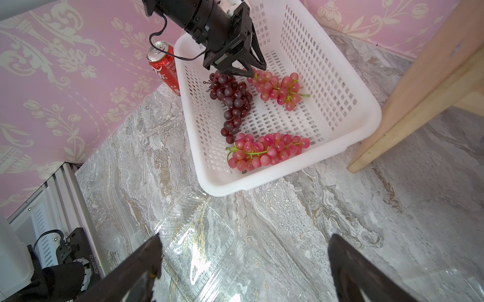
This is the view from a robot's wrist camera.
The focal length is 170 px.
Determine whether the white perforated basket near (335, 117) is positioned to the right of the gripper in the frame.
Yes
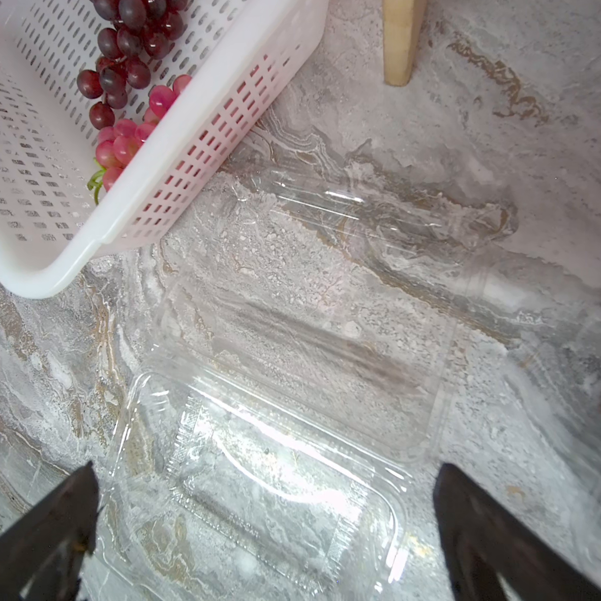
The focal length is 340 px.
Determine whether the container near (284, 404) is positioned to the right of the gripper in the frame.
Yes
